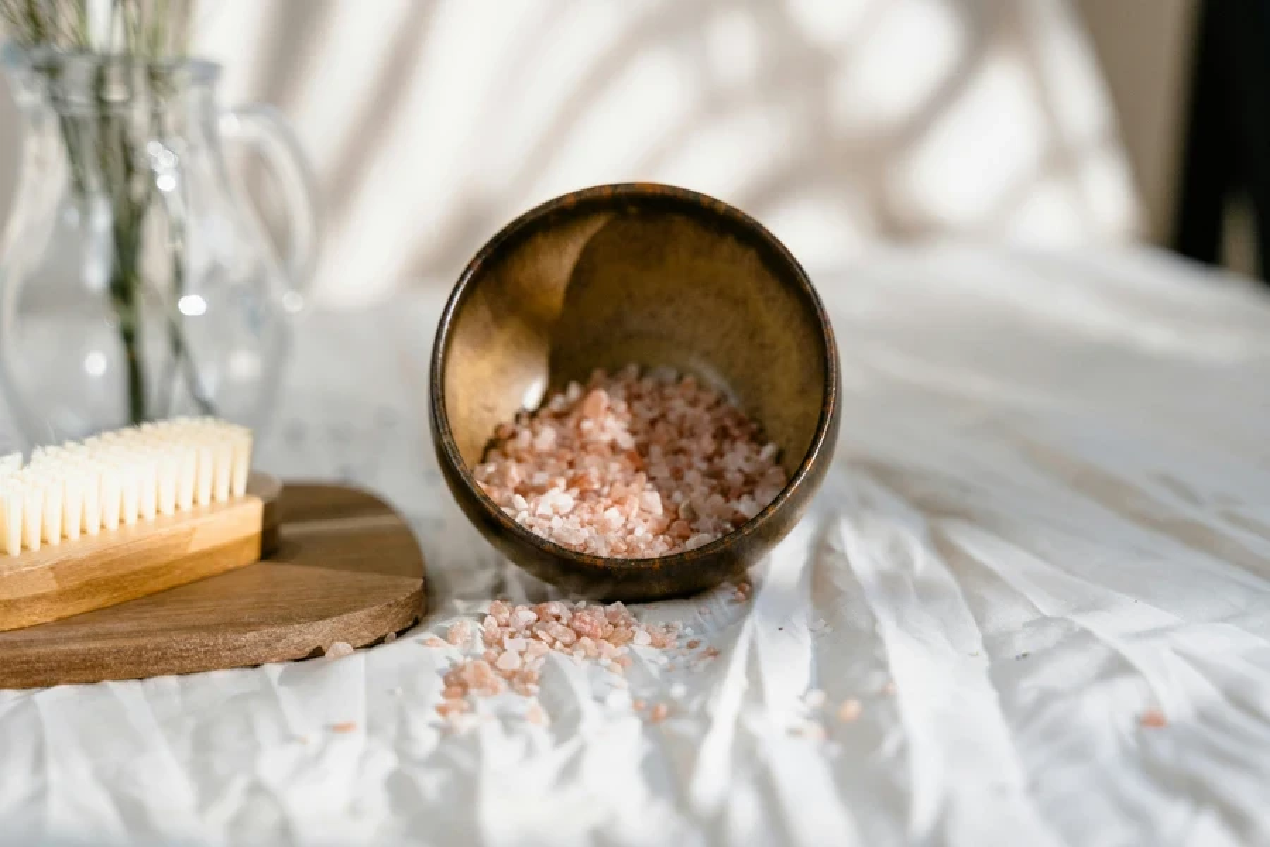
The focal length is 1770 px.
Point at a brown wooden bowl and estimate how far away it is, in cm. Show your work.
Pixel: (645, 319)
Endpoints: (436, 339), (837, 373)
Size in pixels = √((837 − 436)² + (373 − 339)²) = 402 px
Actual size ≈ 12.1 cm
Depth = focal length × actual size ÷ size in pixels = 1770 × 12.1 ÷ 402 = 53.3 cm
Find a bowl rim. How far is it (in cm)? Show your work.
Pixel: (607, 199)
Endpoints: (432, 352), (836, 383)
Size in pixels = √((836 − 432)² + (383 − 352)²) = 405 px
Actual size ≈ 11.7 cm
Depth = focal length × actual size ÷ size in pixels = 1770 × 11.7 ÷ 405 = 51.1 cm
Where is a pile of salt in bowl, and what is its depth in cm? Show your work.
Pixel: (632, 465)
Endpoints: (477, 467), (779, 465)
Size in pixels = √((779 − 477)² + (467 − 465)²) = 302 px
Actual size ≈ 9.0 cm
Depth = focal length × actual size ÷ size in pixels = 1770 × 9.0 ÷ 302 = 52.7 cm
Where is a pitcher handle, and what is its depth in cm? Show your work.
Pixel: (291, 182)
Endpoints: (258, 105), (302, 305)
Size in pixels = √((302 − 258)² + (305 − 105)²) = 205 px
Actual size ≈ 7.5 cm
Depth = focal length × actual size ÷ size in pixels = 1770 × 7.5 ÷ 205 = 64.8 cm
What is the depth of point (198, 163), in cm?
59.2
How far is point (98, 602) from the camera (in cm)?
48.5
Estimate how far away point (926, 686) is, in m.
0.448
